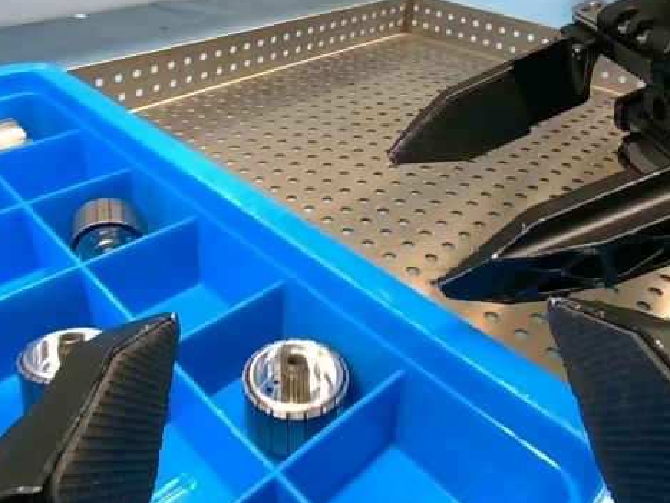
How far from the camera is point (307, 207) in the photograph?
1.051ft

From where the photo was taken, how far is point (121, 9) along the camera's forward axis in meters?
0.62

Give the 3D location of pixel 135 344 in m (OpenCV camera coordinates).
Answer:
(-0.030, 0.014, 0.084)

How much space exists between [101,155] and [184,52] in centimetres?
18.6

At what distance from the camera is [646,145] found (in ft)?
0.56

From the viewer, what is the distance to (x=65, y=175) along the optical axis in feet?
0.94

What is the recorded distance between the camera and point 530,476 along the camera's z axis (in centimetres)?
15.1

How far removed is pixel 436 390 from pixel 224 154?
248 mm

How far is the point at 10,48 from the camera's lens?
19.70 inches

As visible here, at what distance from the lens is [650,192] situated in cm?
12.8

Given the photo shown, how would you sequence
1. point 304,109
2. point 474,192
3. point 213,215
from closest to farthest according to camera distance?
point 213,215, point 474,192, point 304,109

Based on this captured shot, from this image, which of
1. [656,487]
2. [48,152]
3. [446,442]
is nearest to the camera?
[656,487]

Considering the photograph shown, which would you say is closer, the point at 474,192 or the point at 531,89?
the point at 531,89

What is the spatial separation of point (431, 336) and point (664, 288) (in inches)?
7.03

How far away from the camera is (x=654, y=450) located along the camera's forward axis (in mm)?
75

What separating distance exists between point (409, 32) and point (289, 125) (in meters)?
0.27

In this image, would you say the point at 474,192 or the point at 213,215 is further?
the point at 474,192

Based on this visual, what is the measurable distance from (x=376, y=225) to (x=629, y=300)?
0.13 m

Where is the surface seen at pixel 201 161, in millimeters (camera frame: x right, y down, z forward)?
(-56, -38, 234)

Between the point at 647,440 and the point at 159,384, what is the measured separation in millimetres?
73

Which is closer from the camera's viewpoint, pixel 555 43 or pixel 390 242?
pixel 555 43

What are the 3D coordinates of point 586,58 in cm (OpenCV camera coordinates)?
(8.1, -6.3, 18.6)

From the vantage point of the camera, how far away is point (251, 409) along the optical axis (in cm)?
17.9
